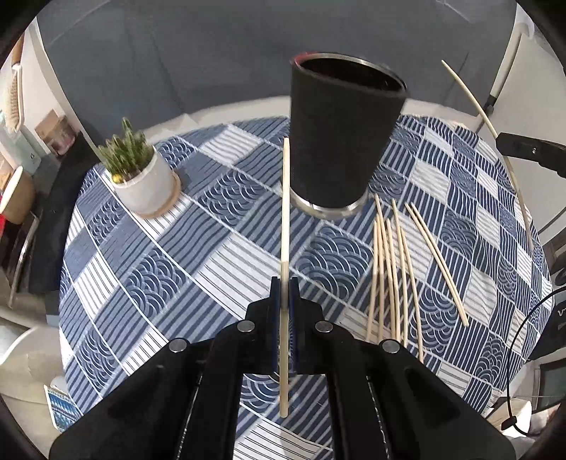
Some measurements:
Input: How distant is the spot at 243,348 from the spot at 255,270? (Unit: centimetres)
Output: 16 centimetres
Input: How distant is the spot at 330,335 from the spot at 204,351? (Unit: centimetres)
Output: 5 centimetres
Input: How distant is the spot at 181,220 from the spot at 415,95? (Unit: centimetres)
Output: 61 centimetres
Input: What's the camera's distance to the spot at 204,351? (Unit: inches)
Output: 3 inches
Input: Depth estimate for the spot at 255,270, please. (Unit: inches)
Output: 9 inches
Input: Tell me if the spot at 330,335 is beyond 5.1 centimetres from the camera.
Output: yes
